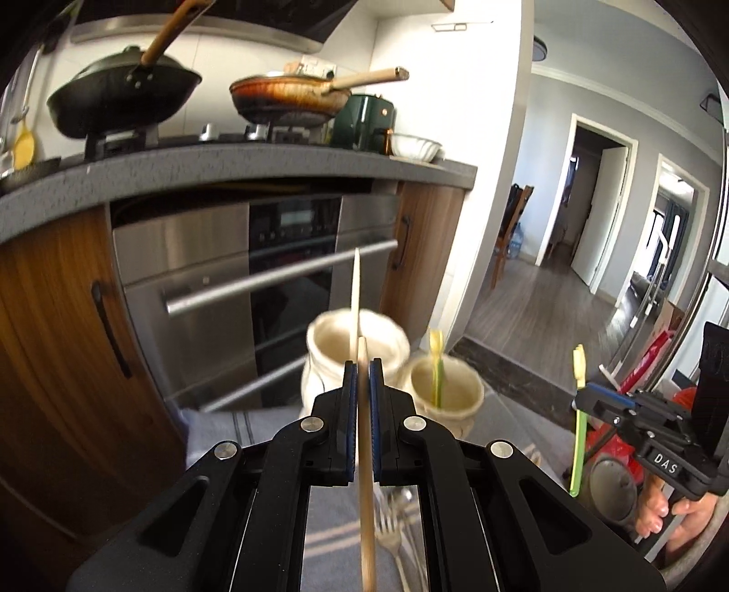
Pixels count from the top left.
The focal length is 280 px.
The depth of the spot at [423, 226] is 784 millimeters.
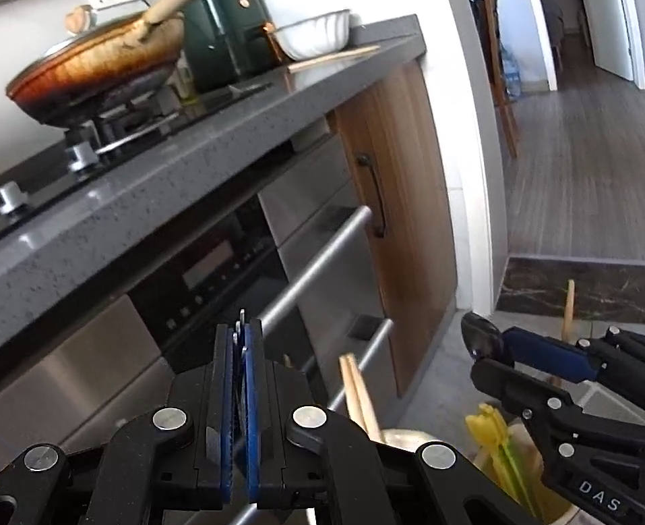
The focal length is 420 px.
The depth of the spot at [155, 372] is 361 millimeters.
